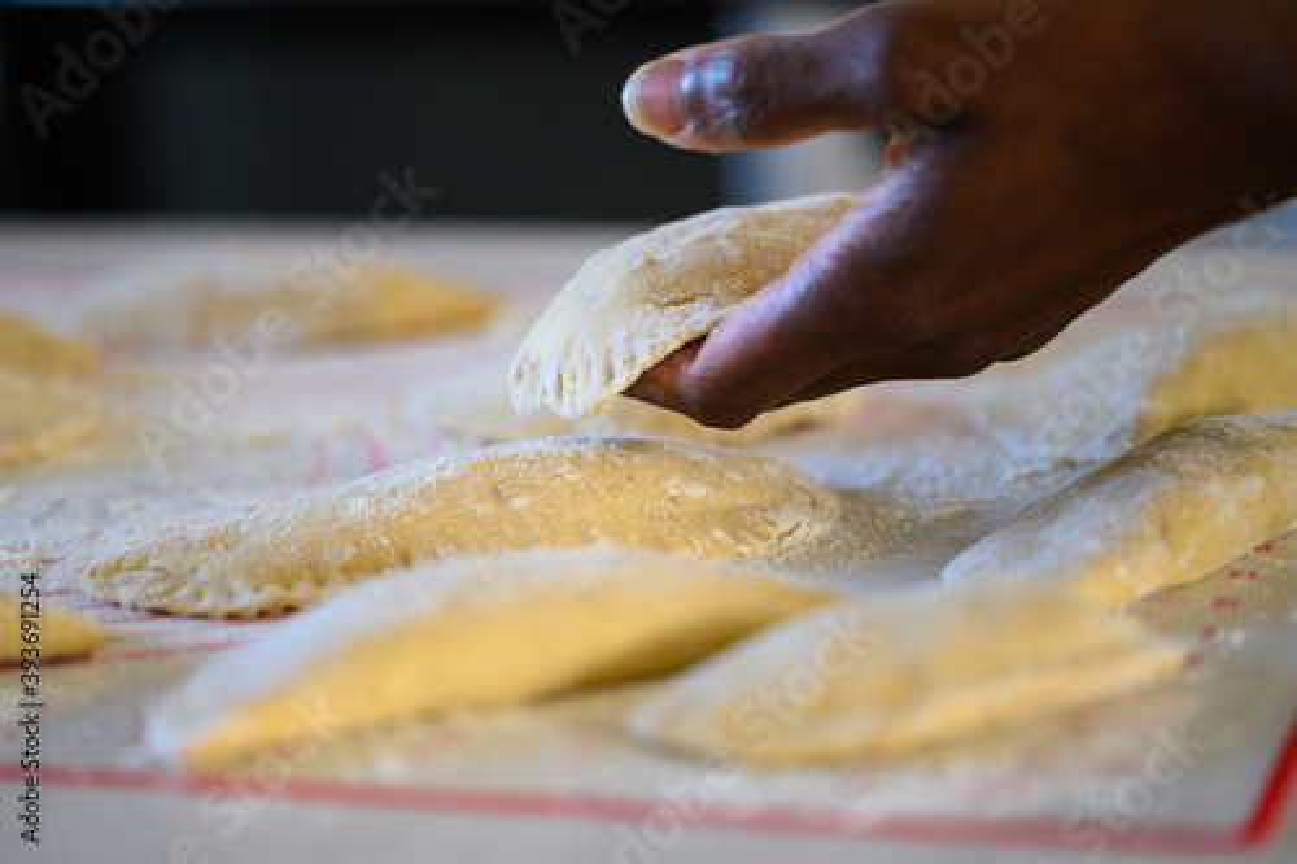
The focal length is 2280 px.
Q: How much distance separates the camera from the piece of dough seen at <475, 522>? Use a full sentence.
A: The image puts the piece of dough seen at <475, 522> at a depth of 44.0cm.
Q: Depth reading at the spot at <1085, 22>? Use a full sentence.
A: The spot at <1085, 22> has a depth from the camera of 39.3cm.
Q: Check whether the distance from the camera to the spot at <968, 312> is below 30cm.
A: no
Q: The spot at <610, 743> — depth? Use a full sentence.
A: The spot at <610, 743> sits 35.5cm from the camera.
Q: Say whether the spot at <452, 688> is located less than 60cm from the camera that shot this.
A: yes
